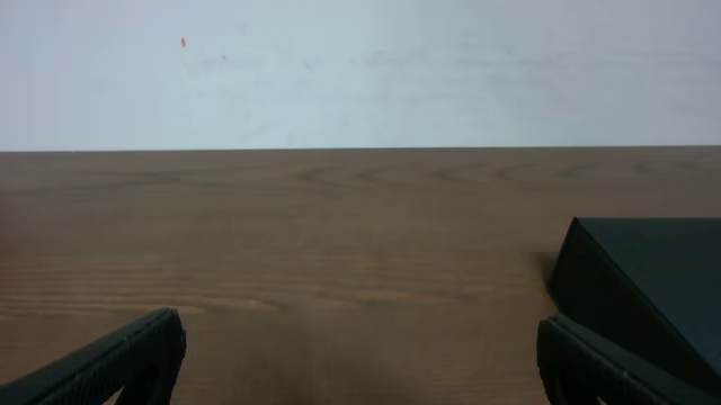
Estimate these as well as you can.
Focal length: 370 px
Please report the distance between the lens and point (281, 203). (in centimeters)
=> 46.4 cm
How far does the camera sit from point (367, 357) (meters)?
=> 0.279 m
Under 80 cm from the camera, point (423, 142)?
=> yes
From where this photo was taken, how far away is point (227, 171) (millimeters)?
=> 533 mm
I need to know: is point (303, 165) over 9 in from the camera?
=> yes
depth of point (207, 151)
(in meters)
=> 0.588 m
